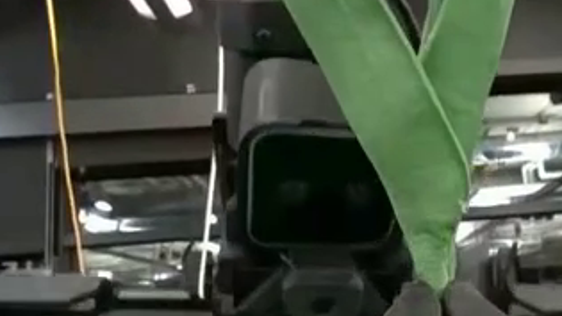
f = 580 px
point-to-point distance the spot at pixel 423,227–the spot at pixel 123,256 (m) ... 3.56
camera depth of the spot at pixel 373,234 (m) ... 0.16
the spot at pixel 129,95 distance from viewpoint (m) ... 3.51
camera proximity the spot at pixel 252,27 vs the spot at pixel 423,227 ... spot at pixel 423,227
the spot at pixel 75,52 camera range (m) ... 3.61
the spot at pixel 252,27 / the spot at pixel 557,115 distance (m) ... 3.73
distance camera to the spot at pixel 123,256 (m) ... 3.50
